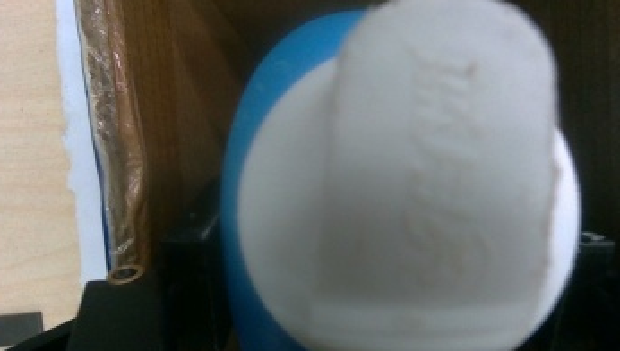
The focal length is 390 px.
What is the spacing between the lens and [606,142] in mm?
75

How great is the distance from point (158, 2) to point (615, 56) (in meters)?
0.09

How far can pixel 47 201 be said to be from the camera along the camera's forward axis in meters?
0.26

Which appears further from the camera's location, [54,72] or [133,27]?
[54,72]

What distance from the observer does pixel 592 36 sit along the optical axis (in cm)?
7.7

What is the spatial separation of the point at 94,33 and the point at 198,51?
0.04m

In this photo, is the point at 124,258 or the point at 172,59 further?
the point at 172,59

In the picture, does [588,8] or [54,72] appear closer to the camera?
[588,8]

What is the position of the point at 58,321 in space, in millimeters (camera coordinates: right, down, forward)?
(-163, 95, 256)

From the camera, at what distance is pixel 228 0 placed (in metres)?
0.12

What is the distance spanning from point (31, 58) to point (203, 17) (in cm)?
20.9

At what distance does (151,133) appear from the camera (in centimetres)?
7.8

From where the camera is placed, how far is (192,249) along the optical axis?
66mm

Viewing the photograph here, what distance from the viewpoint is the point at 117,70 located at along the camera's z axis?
0.07 metres

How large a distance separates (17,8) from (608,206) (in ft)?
1.07

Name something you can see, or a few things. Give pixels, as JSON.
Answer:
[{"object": "bottle", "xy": [404, 212]}]

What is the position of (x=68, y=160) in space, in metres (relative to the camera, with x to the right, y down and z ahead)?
(-0.151, -0.009, 0.250)

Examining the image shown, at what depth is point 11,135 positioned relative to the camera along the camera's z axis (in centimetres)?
26.0
